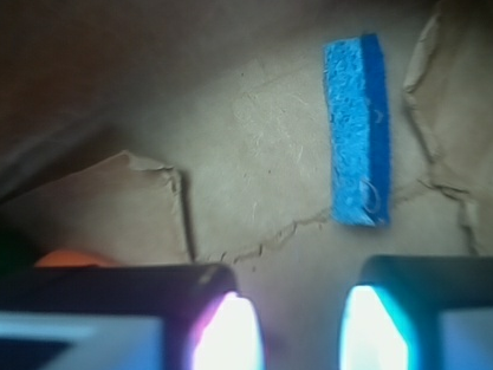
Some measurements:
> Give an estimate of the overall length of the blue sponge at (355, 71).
It's 6.5 centimetres long.
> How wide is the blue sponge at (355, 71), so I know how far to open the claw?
I'd say 2.0 centimetres.
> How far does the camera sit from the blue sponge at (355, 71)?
The depth is 13.6 centimetres.
